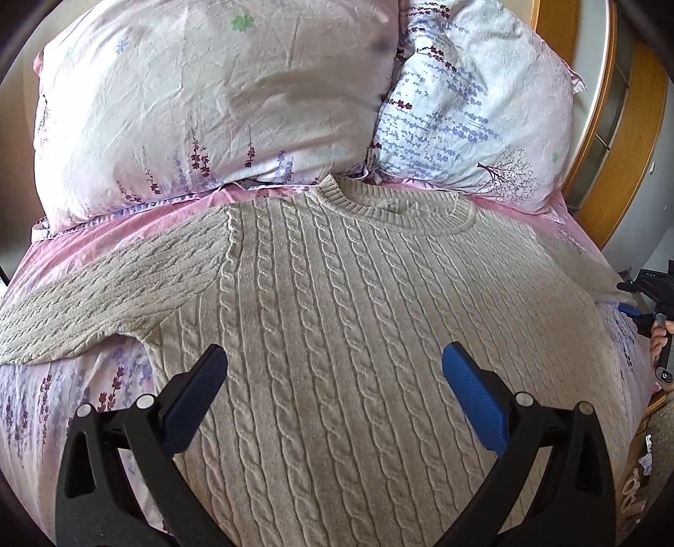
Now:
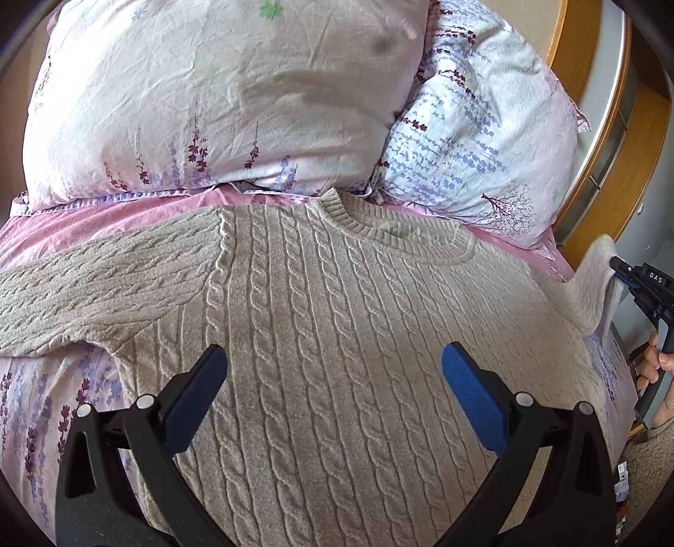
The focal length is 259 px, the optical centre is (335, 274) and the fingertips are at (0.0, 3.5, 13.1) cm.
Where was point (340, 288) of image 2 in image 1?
[339, 265]
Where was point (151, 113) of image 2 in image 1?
[151, 132]
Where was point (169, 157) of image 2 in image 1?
[175, 168]
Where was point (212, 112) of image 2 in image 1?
[207, 123]
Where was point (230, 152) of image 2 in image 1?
[229, 155]
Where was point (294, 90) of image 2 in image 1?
[277, 91]
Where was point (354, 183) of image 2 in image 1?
[350, 167]
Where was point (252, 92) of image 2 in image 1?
[239, 100]
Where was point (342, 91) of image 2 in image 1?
[323, 84]
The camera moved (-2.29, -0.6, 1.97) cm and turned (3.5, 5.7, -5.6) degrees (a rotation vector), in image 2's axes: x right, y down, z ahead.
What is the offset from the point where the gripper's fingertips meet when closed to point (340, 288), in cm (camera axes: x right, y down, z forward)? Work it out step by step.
In image 1: (339, 265)
Lens distortion: small
Without the rotation = (339, 265) rotated by (-3.5, -5.7, 5.6) degrees = (313, 280)
Disparity in x = 313 - 340 = -27 px
Pixels from centre = 313 - 335 = -22 px
Depth = (focal length * move right - pixels from centre * move ahead) / disparity = (259 * (-2.29) - (-22) * 1.97) / (-27) = (-593.11 - (-43.34)) / (-27) = -549.77 / (-27) = 20.4 cm
Right of the camera = (x - centre x) * depth / focal length = (340 - 335) * 20.4 / 259 = 0.4 cm
Down from the camera = (y - centre y) * depth / focal length = (288 - 274) * 20.4 / 259 = 1.1 cm
Offset = (right, down, depth) - fingertips = (0.4, 1.1, 20.4) - (0.0, 3.5, 13.1) = (0.4, -2.4, 7.3) cm
Between the fingers? no
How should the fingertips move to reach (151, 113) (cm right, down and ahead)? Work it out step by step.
In image 1: (151, 132)
Lens distortion: too large to triangulate
Depth ≈ 15.3 cm
Right of the camera ≈ -16.5 cm
Down from the camera ≈ -14.4 cm
Offset = (right, down, depth) - fingertips = (-16.5, -14.4, 15.3) - (0.0, 3.5, 13.1) = (-16.5, -17.9, 2.2) cm
Between the fingers? no
